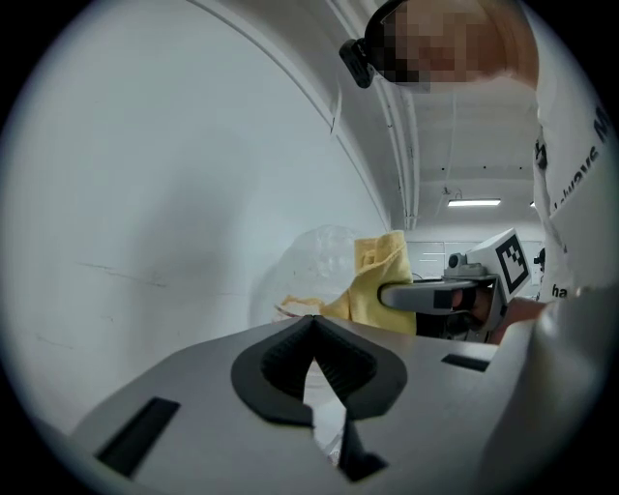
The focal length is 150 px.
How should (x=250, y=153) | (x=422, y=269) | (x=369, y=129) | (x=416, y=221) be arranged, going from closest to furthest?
(x=250, y=153)
(x=369, y=129)
(x=416, y=221)
(x=422, y=269)

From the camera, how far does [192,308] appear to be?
0.785 ft

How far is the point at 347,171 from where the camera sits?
904 millimetres

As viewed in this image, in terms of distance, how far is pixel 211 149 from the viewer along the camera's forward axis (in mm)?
264

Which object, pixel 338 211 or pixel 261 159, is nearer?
pixel 261 159

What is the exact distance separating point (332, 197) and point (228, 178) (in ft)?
1.71

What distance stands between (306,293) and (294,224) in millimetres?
284

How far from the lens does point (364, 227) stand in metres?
1.16

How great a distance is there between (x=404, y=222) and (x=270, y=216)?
3373mm

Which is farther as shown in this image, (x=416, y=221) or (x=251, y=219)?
(x=416, y=221)

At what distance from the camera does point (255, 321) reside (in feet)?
1.18

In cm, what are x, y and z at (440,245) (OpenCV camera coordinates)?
(313.0, -2.9, 281.6)

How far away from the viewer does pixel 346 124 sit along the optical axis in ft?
3.28

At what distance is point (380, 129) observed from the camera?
1602 mm

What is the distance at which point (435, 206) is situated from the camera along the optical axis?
109.90 inches

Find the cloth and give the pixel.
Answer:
[379,279]

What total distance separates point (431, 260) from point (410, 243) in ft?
2.29

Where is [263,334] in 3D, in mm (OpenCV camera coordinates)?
(-28, 54, 79)

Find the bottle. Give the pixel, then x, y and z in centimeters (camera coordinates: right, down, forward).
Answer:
(310,261), at (0.2, 2.8, 26.5)
